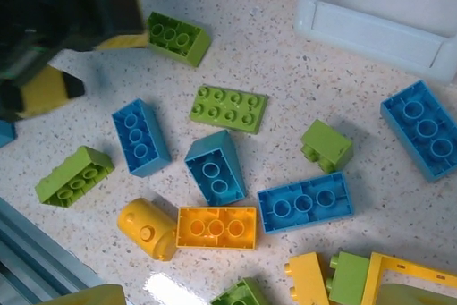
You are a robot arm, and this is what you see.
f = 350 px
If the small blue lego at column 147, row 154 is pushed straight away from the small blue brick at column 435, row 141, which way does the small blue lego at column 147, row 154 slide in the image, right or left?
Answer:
left
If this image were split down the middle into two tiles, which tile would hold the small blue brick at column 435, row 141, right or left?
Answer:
right
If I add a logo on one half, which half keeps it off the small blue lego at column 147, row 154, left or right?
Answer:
right
